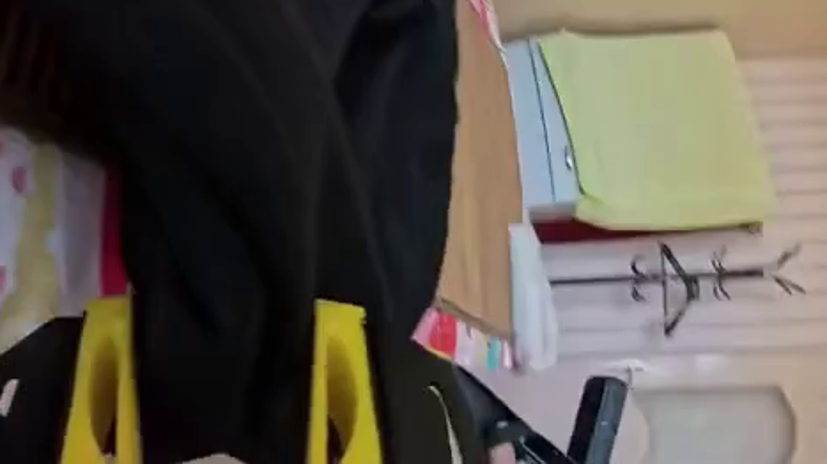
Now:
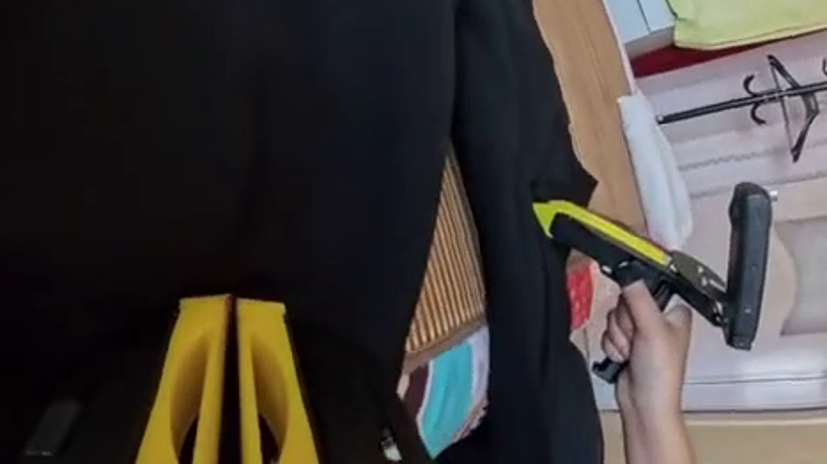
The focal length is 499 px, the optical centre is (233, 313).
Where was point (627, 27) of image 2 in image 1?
[535, 193]
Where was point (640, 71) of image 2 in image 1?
[536, 239]
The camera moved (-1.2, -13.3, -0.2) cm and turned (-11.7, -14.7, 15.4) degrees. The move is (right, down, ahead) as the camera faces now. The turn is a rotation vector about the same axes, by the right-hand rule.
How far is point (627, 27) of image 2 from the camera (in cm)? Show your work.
In image 1: (535, 193)
Lens distortion: too large to triangulate
Depth by eye ≈ 127.8 cm
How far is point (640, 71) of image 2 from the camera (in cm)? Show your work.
In image 1: (536, 239)
Lens distortion: too large to triangulate
Depth by eye ≈ 149.9 cm
